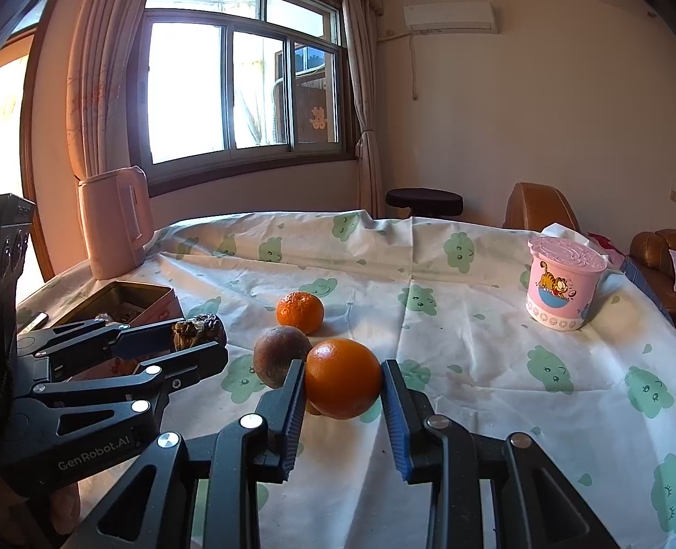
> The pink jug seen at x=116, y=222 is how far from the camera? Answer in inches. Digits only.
16.6
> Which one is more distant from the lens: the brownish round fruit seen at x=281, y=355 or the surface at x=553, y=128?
surface at x=553, y=128
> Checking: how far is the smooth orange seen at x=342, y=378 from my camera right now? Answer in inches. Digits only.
4.0
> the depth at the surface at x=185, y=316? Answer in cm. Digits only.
30.3
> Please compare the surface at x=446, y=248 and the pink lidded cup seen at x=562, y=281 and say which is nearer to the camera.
pink lidded cup seen at x=562, y=281
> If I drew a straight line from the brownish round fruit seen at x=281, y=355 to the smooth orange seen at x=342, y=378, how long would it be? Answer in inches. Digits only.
3.7
